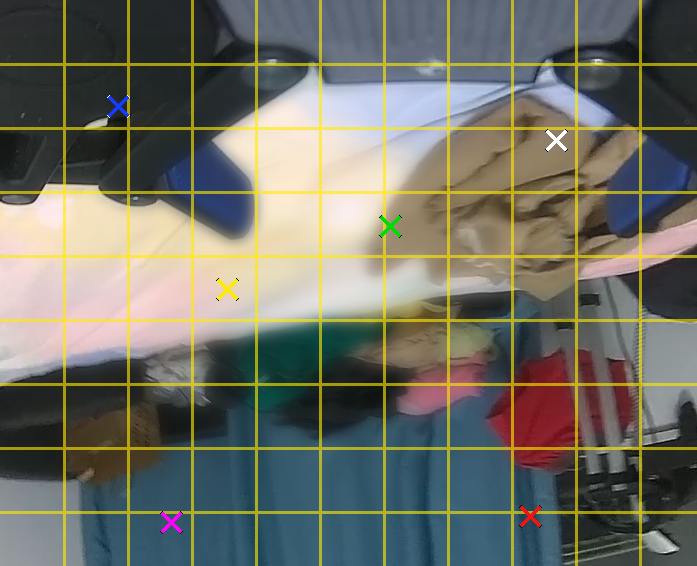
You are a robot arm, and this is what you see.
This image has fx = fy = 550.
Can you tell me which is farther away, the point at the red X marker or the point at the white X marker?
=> The point at the red X marker.
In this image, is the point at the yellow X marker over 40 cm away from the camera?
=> Yes.
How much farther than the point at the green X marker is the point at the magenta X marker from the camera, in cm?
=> 122.2 cm.
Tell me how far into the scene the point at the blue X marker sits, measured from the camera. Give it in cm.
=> 6.5 cm.
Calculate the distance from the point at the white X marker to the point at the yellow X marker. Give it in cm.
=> 38.3 cm.
